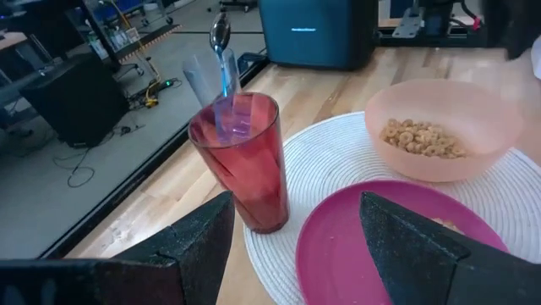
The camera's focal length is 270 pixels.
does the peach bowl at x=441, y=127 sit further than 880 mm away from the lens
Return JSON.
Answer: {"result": false}
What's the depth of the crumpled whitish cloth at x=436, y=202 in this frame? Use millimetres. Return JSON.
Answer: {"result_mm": null}
